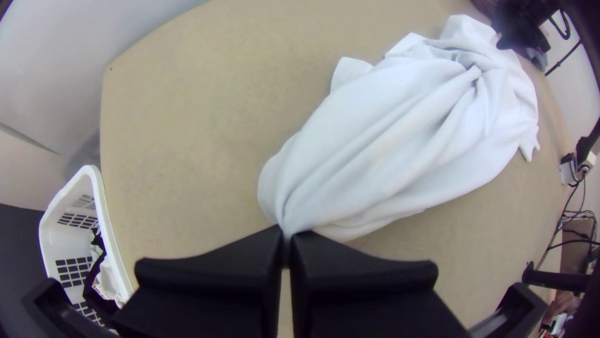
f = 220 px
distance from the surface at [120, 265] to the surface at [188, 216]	14.5cm
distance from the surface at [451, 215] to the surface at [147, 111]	43.8cm
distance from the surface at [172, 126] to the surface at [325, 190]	23.7cm
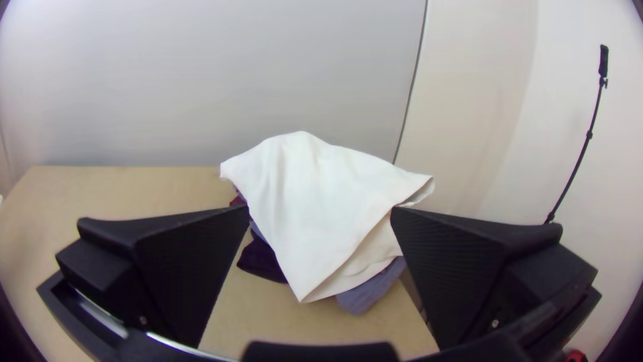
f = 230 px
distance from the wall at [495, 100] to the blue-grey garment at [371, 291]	108.7cm
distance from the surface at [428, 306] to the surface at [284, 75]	58.6cm
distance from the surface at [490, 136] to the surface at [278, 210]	117.6cm
